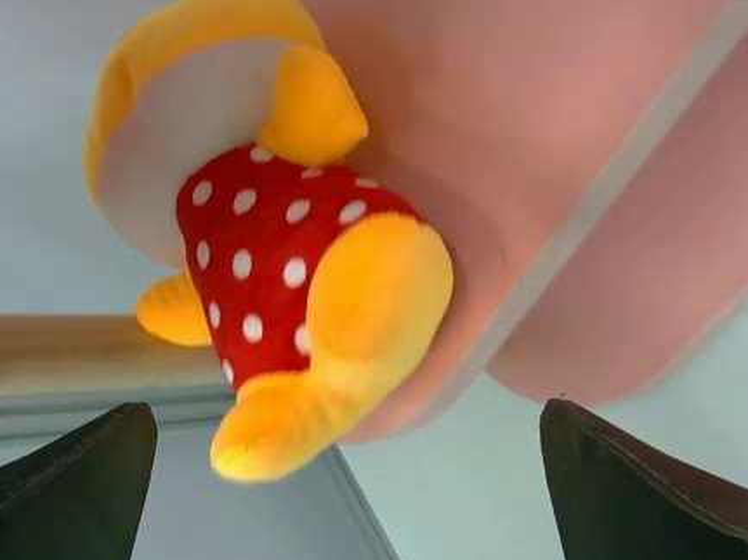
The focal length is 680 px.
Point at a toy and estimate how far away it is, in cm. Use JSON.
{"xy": [314, 280], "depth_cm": 19.4}
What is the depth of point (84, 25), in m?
0.367
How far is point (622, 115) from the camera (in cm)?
17.9
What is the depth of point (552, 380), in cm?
39.1
